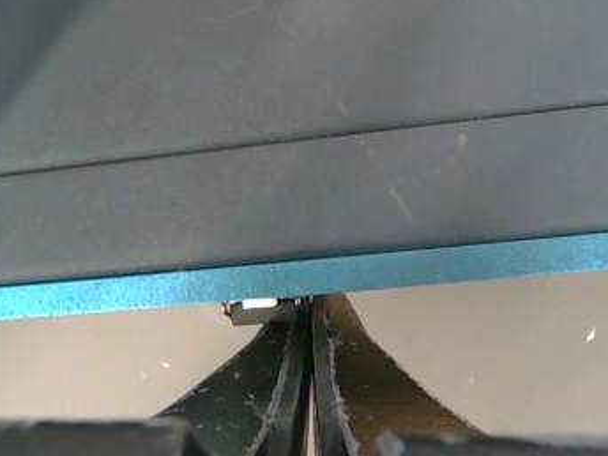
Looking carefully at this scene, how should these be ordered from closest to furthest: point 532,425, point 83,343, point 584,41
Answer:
point 584,41, point 532,425, point 83,343

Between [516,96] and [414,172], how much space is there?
17 millimetres

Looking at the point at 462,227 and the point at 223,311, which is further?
the point at 223,311

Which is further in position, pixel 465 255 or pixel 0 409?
pixel 0 409

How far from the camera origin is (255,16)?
9.8 cm

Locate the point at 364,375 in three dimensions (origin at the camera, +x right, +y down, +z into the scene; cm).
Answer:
(0.8, 2.0, 9.4)

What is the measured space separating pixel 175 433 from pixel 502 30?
7.6 cm

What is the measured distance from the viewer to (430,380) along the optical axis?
0.385 meters

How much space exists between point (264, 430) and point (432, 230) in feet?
0.122

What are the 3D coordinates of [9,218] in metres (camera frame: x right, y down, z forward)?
(-0.044, -0.002, 0.105)

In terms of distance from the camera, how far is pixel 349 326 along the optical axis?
0.377 ft

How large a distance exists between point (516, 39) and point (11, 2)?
0.248 ft

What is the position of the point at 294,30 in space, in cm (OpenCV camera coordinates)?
(-0.1, -2.8, 9.7)

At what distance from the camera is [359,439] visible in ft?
0.234

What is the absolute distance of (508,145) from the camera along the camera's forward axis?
0.092 metres

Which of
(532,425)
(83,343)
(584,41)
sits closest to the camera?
(584,41)

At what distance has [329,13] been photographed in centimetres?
9.6

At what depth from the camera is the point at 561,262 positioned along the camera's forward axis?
0.093 metres

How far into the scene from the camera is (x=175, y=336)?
40.4cm

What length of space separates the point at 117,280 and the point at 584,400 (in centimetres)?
33.6

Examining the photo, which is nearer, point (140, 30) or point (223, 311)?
point (140, 30)

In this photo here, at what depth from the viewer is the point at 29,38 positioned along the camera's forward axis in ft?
0.344

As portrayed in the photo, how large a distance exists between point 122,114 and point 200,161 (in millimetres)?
14
